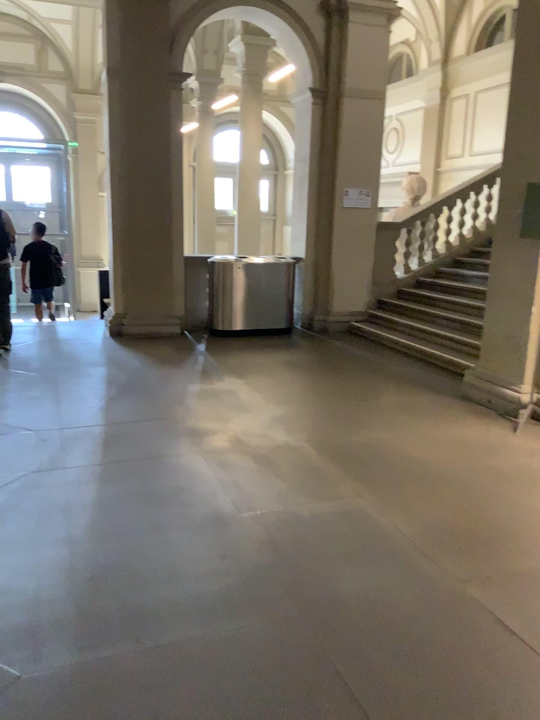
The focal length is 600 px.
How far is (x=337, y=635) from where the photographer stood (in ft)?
7.27

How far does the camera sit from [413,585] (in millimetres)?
2535

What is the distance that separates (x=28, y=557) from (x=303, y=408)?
263 cm

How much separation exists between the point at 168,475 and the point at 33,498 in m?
0.75

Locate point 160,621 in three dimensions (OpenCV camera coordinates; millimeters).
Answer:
(-411, 1020, 2258)

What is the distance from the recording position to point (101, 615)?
228 centimetres

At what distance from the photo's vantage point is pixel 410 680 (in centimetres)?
201

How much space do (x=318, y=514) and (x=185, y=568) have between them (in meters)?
0.81

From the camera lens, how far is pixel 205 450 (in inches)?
156

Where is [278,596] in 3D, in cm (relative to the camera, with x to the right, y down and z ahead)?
(4, 99, 243)

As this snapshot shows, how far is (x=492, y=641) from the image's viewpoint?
7.24 ft

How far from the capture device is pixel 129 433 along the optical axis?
4203mm

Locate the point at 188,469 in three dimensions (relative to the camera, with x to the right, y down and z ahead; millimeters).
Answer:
(-490, 716, 3635)

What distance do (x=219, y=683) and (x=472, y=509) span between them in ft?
5.94

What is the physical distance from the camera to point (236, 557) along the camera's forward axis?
2.71 meters

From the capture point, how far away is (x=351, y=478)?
3.57 m

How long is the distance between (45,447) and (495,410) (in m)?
3.45
